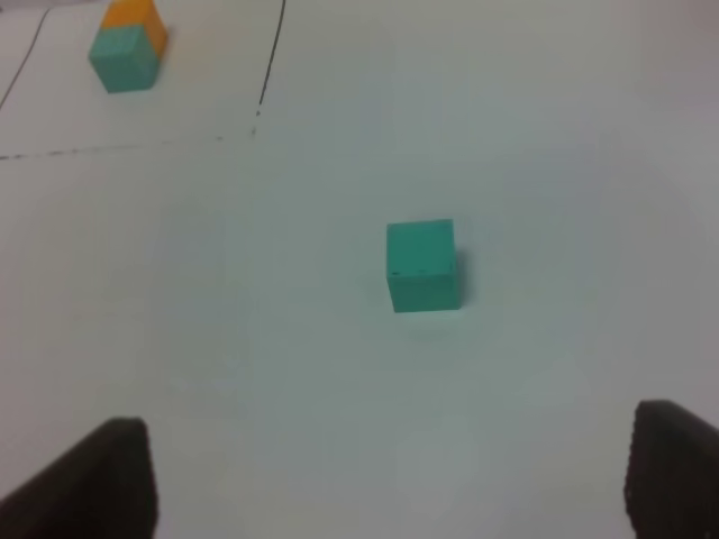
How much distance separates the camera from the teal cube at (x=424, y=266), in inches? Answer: 15.4
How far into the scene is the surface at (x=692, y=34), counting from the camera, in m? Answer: 0.523
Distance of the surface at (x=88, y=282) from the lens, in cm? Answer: 48.1
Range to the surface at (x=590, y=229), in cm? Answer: 42.9
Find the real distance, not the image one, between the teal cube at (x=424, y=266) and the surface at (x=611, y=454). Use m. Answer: 0.138
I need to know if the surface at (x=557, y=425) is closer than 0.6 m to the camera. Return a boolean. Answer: True
